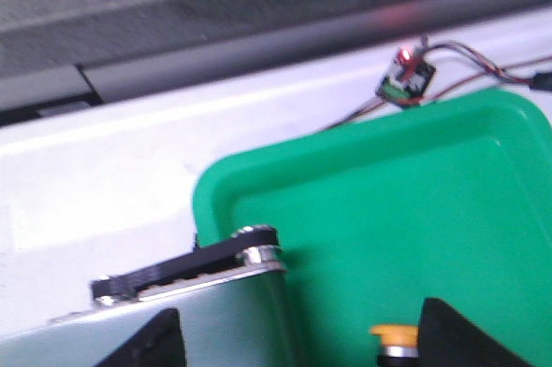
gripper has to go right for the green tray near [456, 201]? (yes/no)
Yes
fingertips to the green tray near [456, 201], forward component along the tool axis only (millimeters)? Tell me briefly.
About 224 mm, forward only.
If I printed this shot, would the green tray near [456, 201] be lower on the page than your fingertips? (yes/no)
No.
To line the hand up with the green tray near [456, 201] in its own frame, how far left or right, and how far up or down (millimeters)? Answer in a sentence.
Move 112 mm right and 40 mm down.
